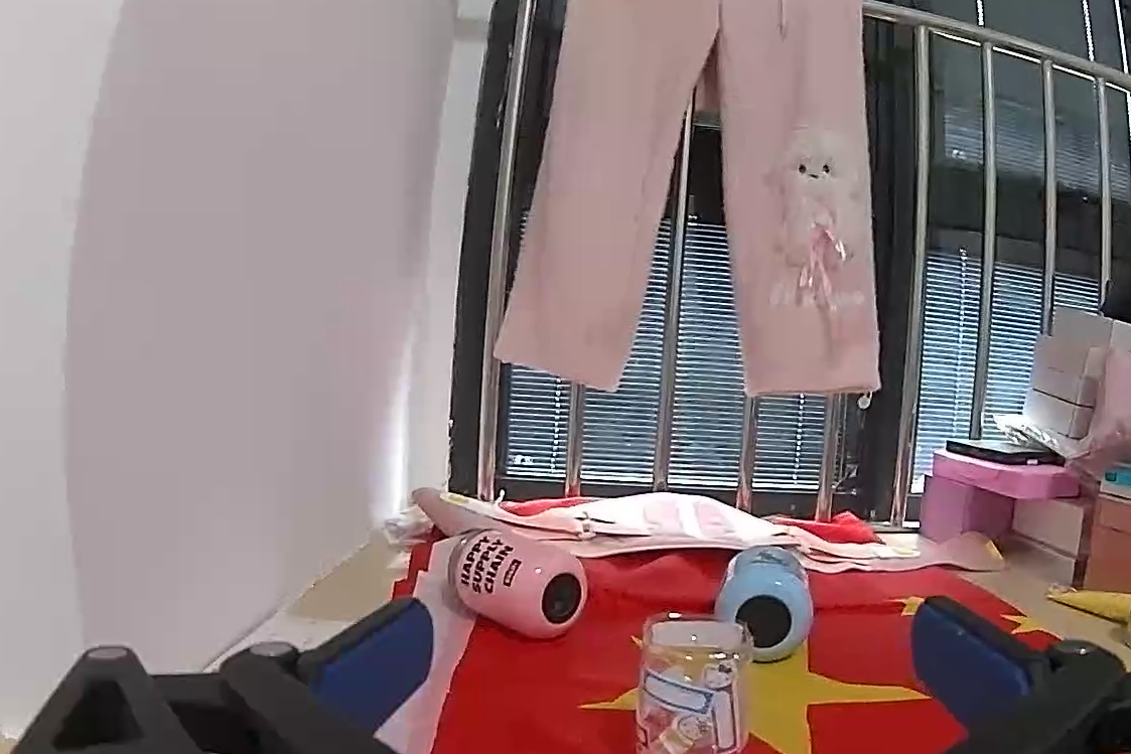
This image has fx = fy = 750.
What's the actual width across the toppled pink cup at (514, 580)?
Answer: about 8.1 cm
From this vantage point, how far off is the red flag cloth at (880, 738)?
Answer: about 46.1 cm
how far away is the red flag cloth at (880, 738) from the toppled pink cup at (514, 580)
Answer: about 32.2 cm
